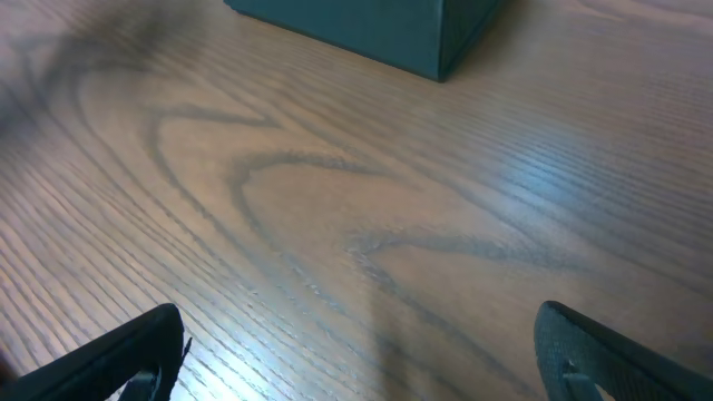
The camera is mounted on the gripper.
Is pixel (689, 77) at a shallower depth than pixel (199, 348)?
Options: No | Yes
No
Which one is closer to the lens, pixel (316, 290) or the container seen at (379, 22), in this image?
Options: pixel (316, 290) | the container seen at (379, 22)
pixel (316, 290)
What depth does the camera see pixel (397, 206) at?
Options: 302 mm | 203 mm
203 mm
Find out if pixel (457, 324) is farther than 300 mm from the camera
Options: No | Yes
No
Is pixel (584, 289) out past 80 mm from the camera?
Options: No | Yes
Yes
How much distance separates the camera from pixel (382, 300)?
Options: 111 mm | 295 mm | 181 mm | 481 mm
181 mm
